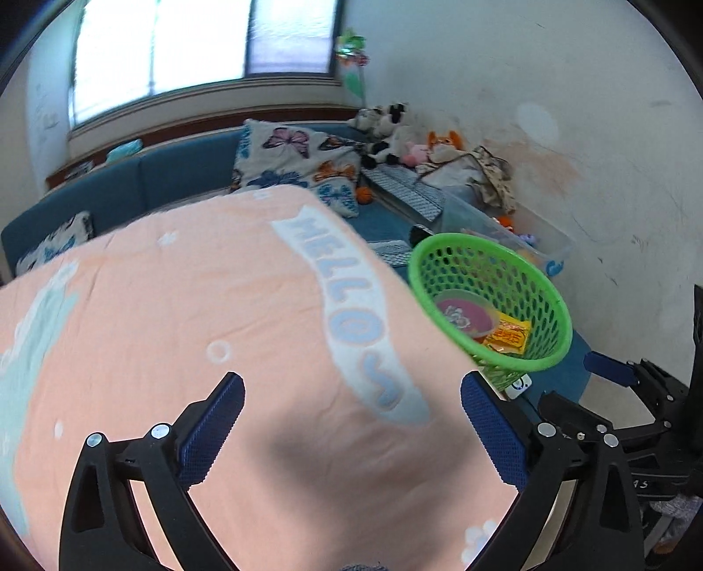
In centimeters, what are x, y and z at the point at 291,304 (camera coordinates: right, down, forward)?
(-6.6, 0.6, 29.7)

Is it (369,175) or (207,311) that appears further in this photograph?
(369,175)

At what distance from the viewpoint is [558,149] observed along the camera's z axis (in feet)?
1.978

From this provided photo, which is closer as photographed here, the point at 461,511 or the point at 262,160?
the point at 461,511

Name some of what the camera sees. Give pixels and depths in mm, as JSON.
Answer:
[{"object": "pink blanket", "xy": [198, 330], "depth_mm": 254}]

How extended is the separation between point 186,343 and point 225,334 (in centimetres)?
4.4

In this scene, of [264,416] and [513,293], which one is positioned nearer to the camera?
[264,416]

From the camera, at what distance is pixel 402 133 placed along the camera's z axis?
1096mm

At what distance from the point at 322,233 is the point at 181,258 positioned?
222mm

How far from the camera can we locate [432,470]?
6.98 inches

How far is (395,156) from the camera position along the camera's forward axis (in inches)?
44.18

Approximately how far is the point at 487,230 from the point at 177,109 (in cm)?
189.4

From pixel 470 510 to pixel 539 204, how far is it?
3.231 ft

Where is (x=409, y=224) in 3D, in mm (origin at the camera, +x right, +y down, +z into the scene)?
(254, -320, 1117)

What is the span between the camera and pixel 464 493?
16.1 cm

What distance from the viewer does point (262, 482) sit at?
0.522ft

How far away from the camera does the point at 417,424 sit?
8.16 inches

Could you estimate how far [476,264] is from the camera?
0.452 metres
